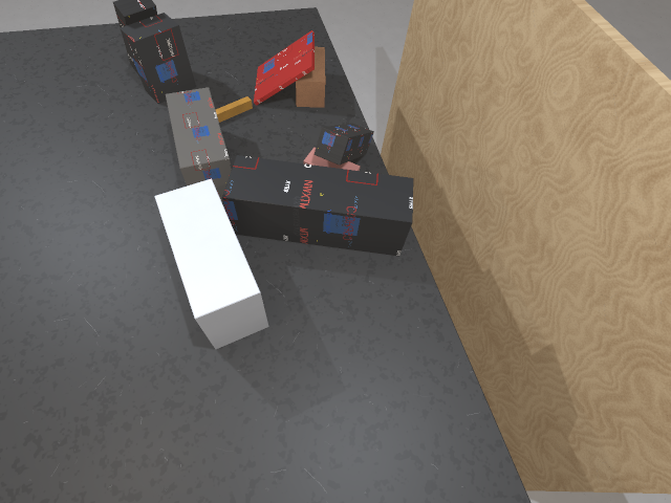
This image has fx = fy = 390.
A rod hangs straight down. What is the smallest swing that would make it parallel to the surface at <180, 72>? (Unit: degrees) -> 0
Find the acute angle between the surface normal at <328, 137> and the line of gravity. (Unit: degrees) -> 55
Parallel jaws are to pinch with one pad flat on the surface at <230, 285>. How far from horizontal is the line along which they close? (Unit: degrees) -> 90
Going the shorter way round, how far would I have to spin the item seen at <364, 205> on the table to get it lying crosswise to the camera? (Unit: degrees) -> 7
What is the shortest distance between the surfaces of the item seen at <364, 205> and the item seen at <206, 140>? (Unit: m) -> 0.009
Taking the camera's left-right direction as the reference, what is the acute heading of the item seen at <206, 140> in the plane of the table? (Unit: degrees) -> 71
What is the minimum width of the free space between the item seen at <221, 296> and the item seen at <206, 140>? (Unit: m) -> 0.049
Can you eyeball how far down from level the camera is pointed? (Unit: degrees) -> 59
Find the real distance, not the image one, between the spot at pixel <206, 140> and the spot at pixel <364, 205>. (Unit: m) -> 0.251
